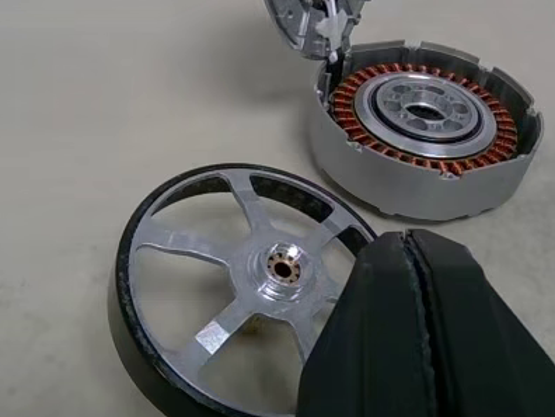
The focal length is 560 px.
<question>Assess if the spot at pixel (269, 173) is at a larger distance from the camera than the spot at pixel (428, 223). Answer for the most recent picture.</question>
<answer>no</answer>
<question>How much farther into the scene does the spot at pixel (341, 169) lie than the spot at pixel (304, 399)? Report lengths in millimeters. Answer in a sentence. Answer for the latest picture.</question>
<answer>The additional distance from the camera to the spot at pixel (341, 169), beyond the spot at pixel (304, 399), is 127 mm.</answer>
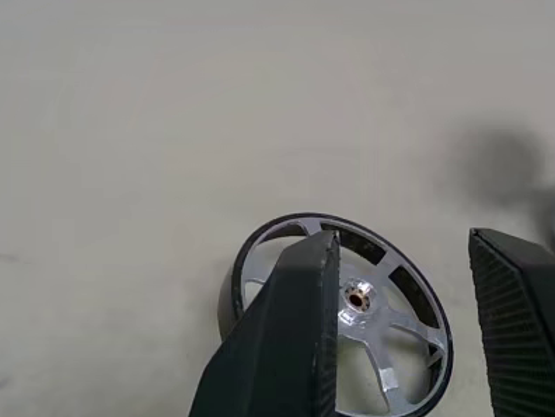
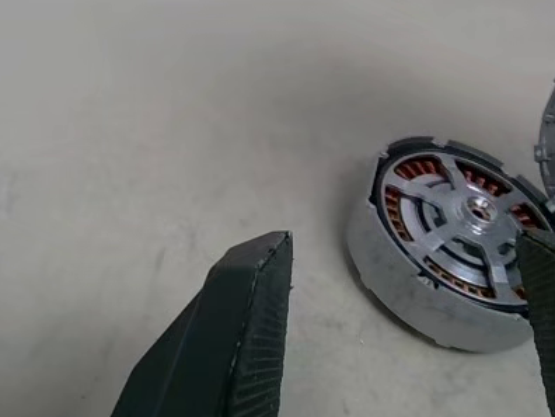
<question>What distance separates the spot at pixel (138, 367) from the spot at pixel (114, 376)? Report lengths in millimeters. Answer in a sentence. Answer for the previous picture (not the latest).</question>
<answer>Measured in 3D, the distance from the spot at pixel (138, 367) to the spot at pixel (114, 376) is 8 mm.</answer>
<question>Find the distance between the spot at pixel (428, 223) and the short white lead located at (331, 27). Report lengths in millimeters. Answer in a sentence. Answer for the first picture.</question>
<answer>The spot at pixel (428, 223) and the short white lead located at (331, 27) sit about 82 mm from each other.</answer>
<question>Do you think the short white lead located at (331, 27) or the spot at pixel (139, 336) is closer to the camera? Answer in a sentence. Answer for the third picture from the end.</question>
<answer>Between the short white lead located at (331, 27) and the spot at pixel (139, 336), the one closer to the camera is the spot at pixel (139, 336).</answer>
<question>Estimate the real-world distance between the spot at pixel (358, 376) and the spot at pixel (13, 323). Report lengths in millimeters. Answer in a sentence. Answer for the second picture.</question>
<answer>In the real scene, the spot at pixel (358, 376) and the spot at pixel (13, 323) are separated by 117 mm, point to point.</answer>
